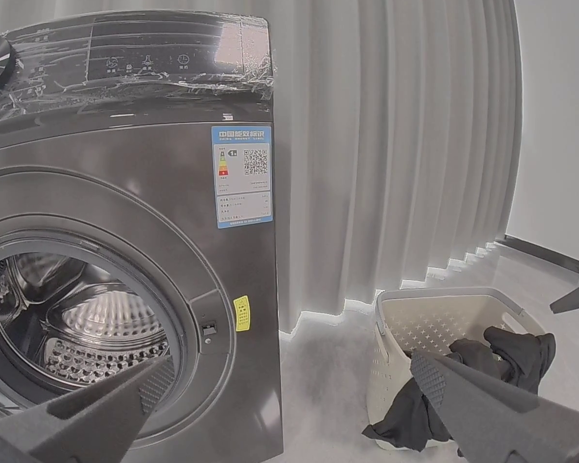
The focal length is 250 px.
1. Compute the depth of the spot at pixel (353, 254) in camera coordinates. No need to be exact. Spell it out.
one hundred two centimetres
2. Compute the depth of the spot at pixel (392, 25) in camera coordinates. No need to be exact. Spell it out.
seventy-three centimetres
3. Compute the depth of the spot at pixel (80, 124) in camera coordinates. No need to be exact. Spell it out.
eighteen centimetres
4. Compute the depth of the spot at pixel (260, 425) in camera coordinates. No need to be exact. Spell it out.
forty-one centimetres
